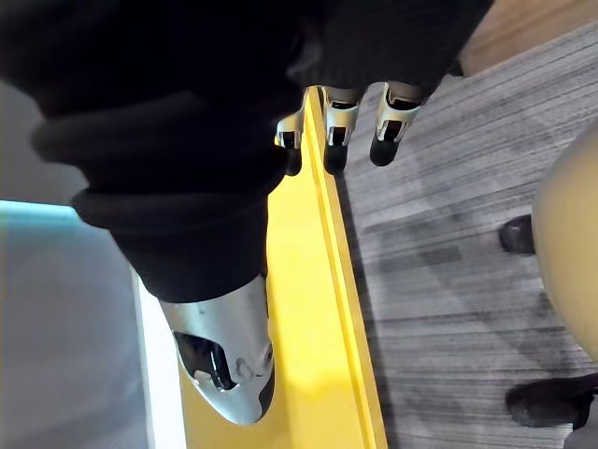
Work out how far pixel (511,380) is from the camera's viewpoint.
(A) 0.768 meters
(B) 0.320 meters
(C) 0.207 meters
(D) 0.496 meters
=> (D) 0.496 meters
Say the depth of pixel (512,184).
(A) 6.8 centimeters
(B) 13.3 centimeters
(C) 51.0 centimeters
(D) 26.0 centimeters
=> (C) 51.0 centimeters
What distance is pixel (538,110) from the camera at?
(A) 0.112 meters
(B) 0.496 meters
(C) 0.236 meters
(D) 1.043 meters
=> (B) 0.496 meters
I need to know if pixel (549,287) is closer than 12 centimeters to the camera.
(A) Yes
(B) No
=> (B) No
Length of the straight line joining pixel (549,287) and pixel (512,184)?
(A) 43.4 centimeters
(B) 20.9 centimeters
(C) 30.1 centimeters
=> (A) 43.4 centimeters
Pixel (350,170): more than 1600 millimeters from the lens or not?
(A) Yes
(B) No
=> (B) No
